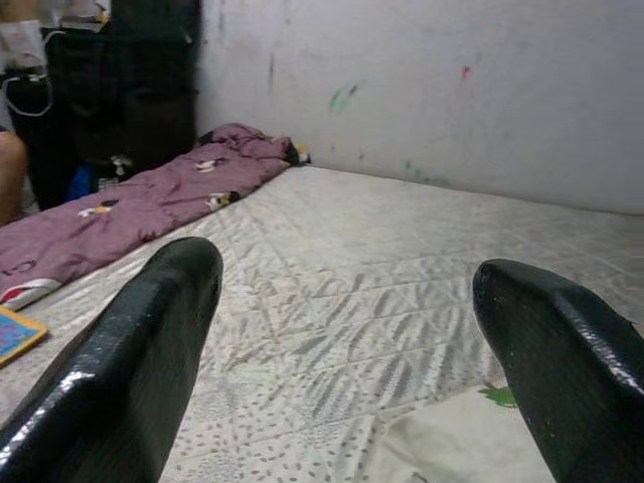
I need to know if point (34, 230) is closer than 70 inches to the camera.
yes

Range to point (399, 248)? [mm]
1028 millimeters

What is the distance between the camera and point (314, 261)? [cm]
95.0 centimeters

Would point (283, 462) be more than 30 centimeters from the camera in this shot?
yes

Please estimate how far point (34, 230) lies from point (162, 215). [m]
0.306 meters

